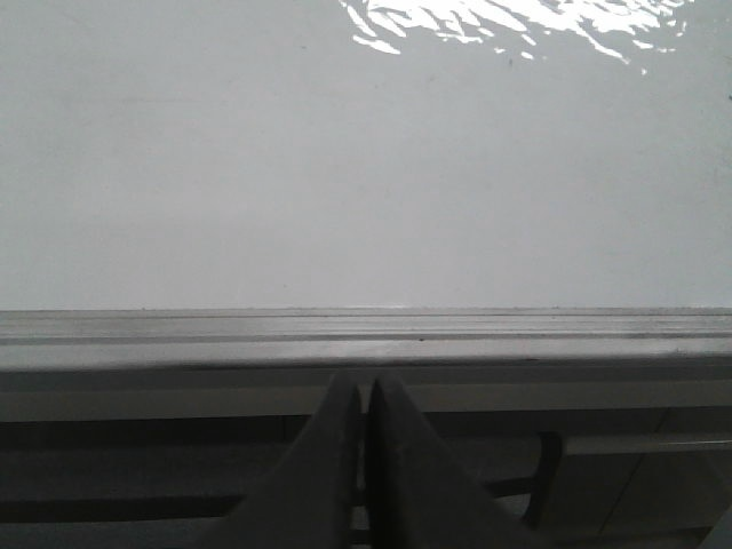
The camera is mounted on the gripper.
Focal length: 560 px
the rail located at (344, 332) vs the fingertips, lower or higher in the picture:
higher
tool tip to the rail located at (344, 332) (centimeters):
8.1
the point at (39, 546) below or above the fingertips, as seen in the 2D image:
below
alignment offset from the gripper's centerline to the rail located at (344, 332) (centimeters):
0.6 left, 2.4 down
